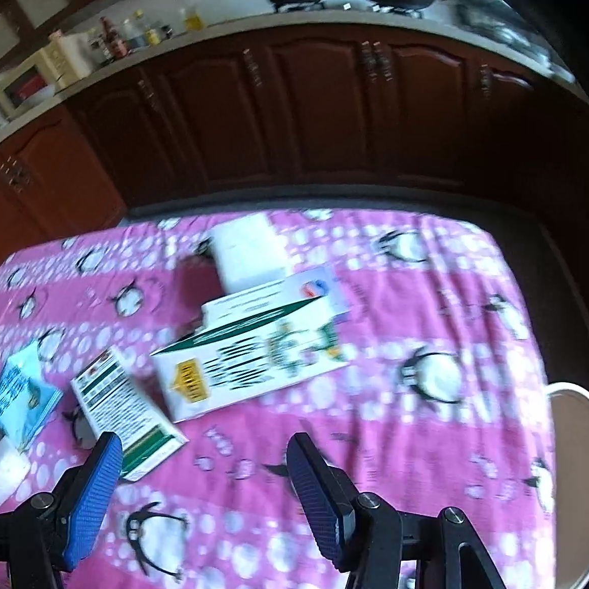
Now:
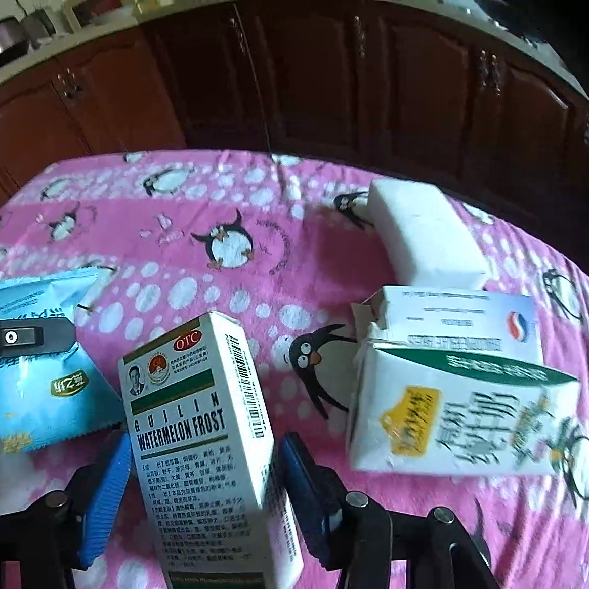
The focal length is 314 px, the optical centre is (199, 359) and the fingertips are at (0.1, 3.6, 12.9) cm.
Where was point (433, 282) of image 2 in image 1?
[243, 287]
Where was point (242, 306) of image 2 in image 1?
[136, 337]
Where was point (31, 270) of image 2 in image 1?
[10, 342]
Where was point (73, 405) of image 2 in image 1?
[46, 417]
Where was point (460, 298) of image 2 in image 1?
[260, 290]
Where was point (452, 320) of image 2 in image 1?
[252, 307]
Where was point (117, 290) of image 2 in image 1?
[66, 344]
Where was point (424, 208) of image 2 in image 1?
[241, 238]
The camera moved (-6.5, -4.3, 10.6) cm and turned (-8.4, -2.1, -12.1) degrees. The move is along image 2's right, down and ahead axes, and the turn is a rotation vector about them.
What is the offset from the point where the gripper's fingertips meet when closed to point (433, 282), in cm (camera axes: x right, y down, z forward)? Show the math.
In image 1: (243, 287)
Lens distortion: too large to triangulate
Depth ≈ 12.4 cm
Right of the camera ≈ 12.1 cm
Down from the camera ≈ -4.0 cm
From the fingertips = (right, down, depth) - fingertips = (12.1, -4.0, 12.4) - (0.1, 3.6, 12.9) = (12.0, -7.6, -0.5) cm
Would the fingertips close on that exact spot? no
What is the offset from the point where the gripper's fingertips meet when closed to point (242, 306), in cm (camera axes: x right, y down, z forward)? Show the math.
In image 1: (136, 337)
Lens distortion: small
Without the rotation = (136, 337) rotated by (8.4, 2.1, 12.1) degrees = (157, 279)
Shift in x = 157 - 242 = -85 px
Pixels from centre = 157 - 199 = -42 px
Depth = (focal length × move right - pixels from centre × move ahead) / shift = (314 × (-6.5) - (-42) × 10.6) / (-85) = (-2041 - (-445.2)) / (-85) = -1595.8 / (-85) = 18.8 cm
Right of the camera = (x - centre x) × depth / focal length = (242 - 199) × 18.8 / 314 = 2.6 cm
Down from the camera = (y - centre y) × depth / focal length = (306 - 359) × 18.8 / 314 = -3.2 cm
From the fingertips = (right, down, depth) - fingertips = (2.6, -3.2, 18.8) - (0.1, 3.6, 12.9) = (2.5, -6.8, 5.9) cm
Would the fingertips close on that exact spot? no
